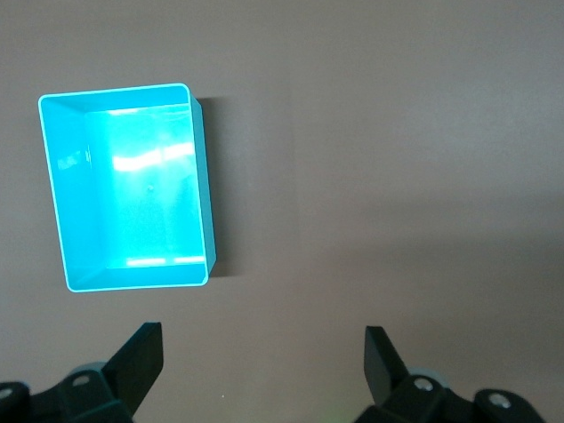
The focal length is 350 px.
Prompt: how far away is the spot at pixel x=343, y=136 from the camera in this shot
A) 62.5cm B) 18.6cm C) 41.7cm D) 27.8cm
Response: A

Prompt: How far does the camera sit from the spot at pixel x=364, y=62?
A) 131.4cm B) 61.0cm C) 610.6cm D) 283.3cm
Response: B

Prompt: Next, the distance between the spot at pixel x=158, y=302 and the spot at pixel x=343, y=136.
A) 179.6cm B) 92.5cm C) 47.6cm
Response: C

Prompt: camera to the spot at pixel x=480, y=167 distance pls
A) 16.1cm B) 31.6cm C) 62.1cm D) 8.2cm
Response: C

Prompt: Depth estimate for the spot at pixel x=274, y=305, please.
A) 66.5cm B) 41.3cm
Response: A

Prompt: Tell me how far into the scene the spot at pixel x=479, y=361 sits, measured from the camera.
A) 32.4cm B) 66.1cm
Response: B

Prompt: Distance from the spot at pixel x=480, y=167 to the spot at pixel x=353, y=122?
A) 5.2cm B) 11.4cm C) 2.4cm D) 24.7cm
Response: D

